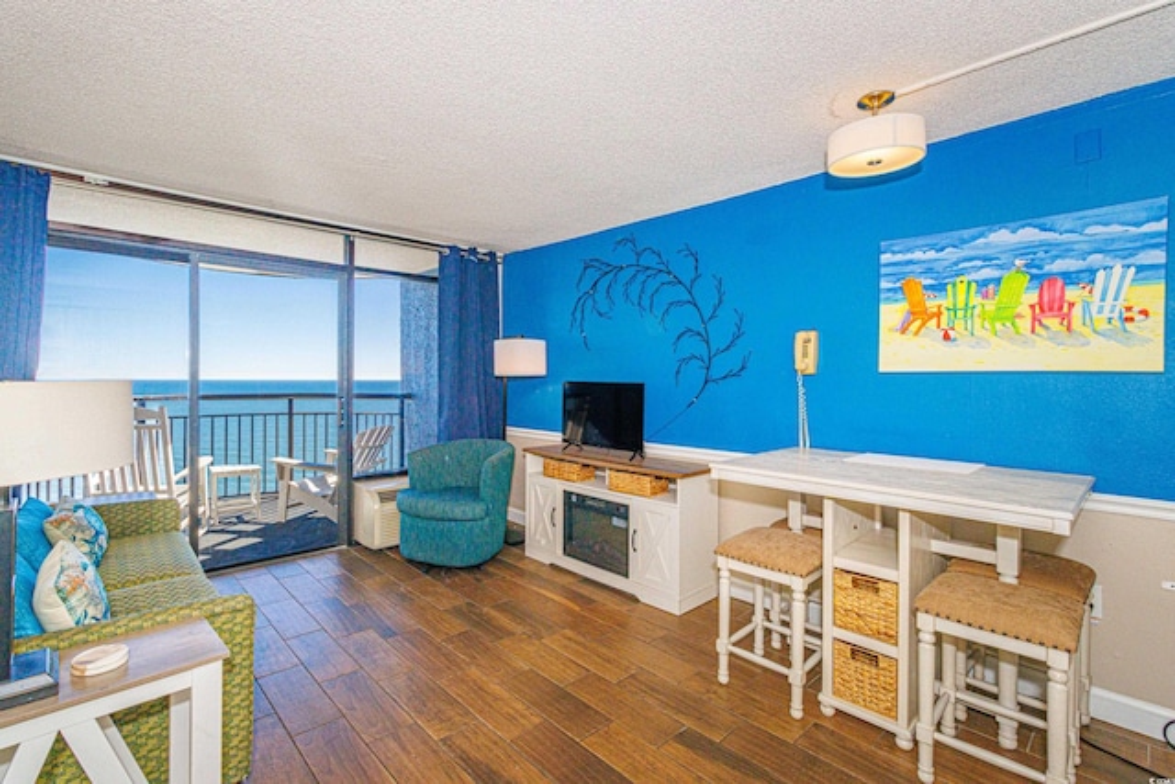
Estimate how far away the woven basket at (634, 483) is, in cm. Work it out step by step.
Opposite edges: (606, 479), (668, 489)
Actual size ≈ 39.2 cm
Size in the image = sqrt((668 - 606)^2 + (489 - 479)^2) = 63 px
Focal length ≈ 530 px
Depth = focal length * actual size / size in the image = 530 * 39.2 / 63 = 329.8 cm
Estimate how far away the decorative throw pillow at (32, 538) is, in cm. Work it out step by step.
Opposite edges: (38, 498), (34, 570)
Actual size ≈ 29.3 cm
Size in the image = sqrt((38 - 34)^2 + (570 - 498)^2) = 72 px
Depth = focal length * actual size / size in the image = 530 * 29.3 / 72 = 215.7 cm
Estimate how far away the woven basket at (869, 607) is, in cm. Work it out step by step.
Opposite edges: (835, 570), (896, 644)
Actual size ≈ 37.7 cm
Size in the image = sqrt((896 - 835)^2 + (644 - 570)^2) = 96 px
Depth = focal length * actual size / size in the image = 530 * 37.7 / 96 = 208.1 cm
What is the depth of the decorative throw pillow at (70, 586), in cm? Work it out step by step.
Opposite edges: (67, 540), (67, 630)
Actual size ≈ 28.3 cm
Size in the image = 630 - 540 = 90 px
Depth = focal length * actual size / size in the image = 530 * 28.3 / 90 = 166.7 cm
